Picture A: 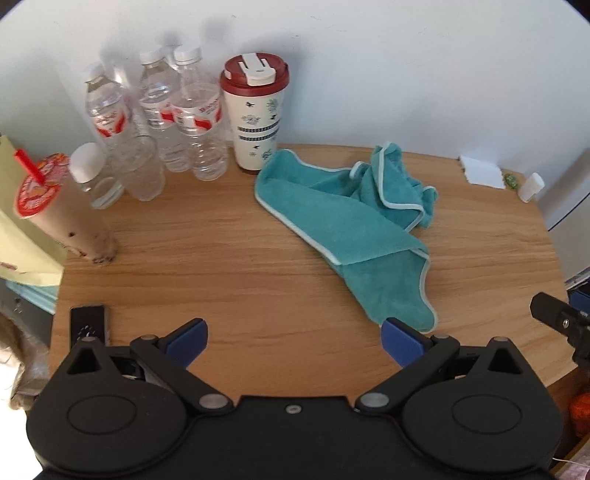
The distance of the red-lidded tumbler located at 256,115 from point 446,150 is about 39.4 cm.
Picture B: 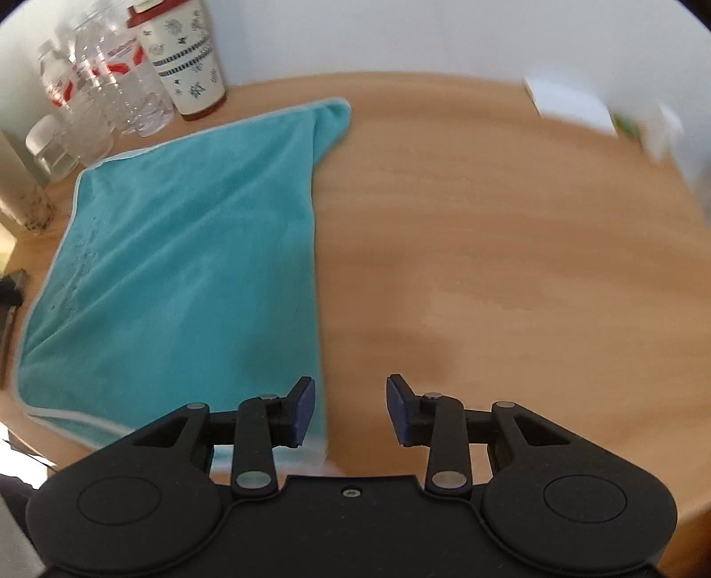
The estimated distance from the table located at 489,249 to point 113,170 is 44.9 cm.
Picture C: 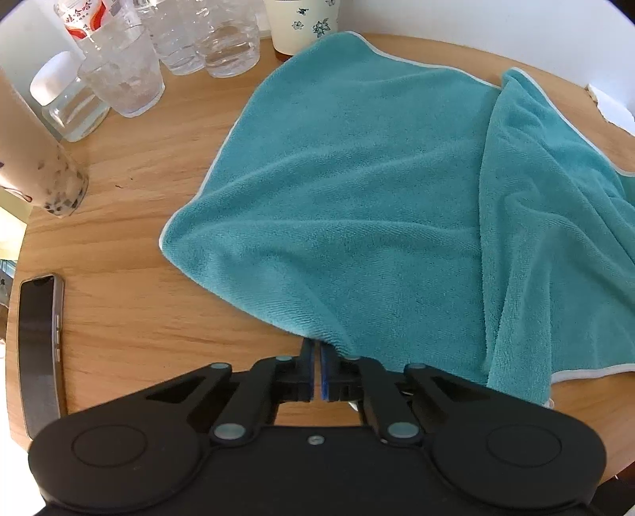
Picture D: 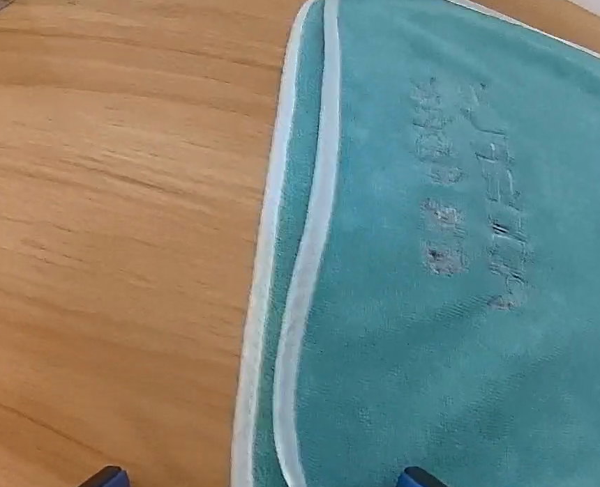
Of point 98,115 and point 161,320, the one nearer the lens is point 161,320.
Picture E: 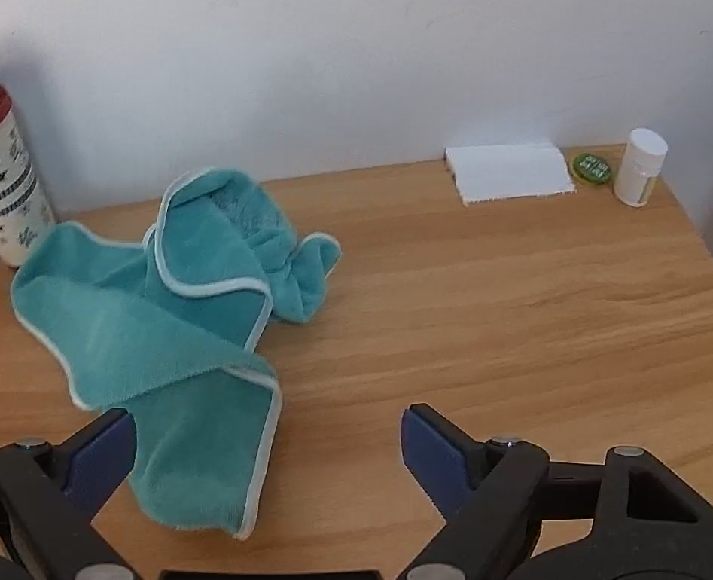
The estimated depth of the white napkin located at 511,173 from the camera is 53.6 cm.
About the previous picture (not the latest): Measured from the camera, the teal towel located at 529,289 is 21.0 cm away.
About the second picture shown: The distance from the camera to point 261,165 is 29.0 cm.
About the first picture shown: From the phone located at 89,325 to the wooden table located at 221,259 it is 22.4 cm.
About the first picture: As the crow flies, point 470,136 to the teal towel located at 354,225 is 35.1 cm.
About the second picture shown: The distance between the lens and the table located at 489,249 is 23.5 cm.
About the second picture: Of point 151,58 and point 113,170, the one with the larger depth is point 113,170.
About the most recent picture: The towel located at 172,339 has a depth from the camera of 36.4 cm.
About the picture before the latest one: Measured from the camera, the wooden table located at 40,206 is 20.8 cm away.
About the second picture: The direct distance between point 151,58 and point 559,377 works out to 49.8 cm.
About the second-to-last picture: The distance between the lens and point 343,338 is 18.5 cm.
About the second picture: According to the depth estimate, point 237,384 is 21.2 cm from the camera.
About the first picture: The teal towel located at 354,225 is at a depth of 34.7 cm.
